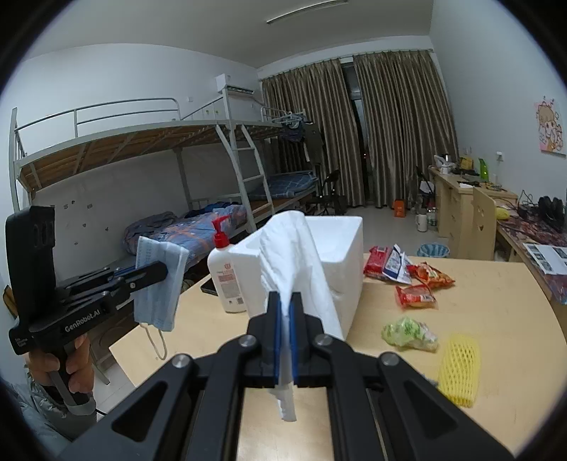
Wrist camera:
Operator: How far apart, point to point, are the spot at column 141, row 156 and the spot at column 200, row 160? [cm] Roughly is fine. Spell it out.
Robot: Eighty-seven centimetres.
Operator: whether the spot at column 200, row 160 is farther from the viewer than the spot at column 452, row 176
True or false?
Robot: True.
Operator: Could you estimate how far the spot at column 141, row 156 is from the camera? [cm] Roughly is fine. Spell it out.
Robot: One hundred ninety-three centimetres.
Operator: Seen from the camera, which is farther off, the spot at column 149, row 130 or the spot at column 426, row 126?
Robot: The spot at column 426, row 126.
